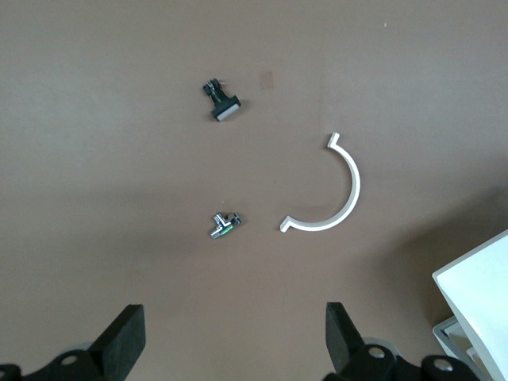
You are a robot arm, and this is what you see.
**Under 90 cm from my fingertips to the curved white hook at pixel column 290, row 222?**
Yes

